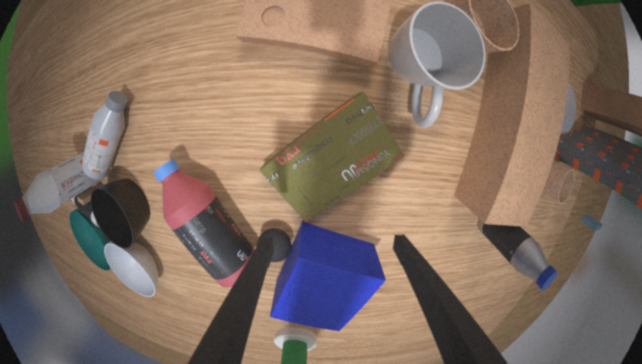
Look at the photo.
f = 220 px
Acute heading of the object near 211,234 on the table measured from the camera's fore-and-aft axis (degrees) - 24°
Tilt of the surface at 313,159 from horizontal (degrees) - 0°
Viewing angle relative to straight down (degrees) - 22°
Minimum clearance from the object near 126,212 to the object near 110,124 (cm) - 1.1 cm
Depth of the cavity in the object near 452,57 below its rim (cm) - 6.8 cm
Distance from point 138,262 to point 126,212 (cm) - 10.2 cm
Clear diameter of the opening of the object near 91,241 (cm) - 14.5 cm
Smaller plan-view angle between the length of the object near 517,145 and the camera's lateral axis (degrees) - 81°
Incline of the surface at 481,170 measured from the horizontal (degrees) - 90°
